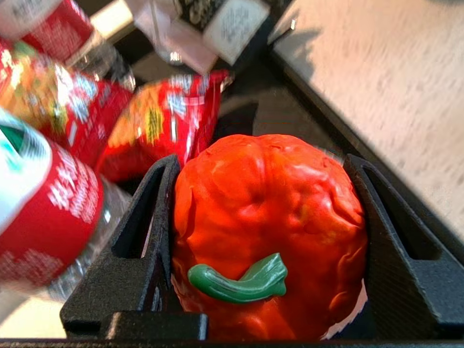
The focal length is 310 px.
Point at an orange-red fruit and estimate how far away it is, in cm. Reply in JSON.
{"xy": [265, 212], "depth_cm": 8.3}
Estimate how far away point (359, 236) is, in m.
0.08
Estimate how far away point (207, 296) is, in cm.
8.1
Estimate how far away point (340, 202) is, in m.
0.08
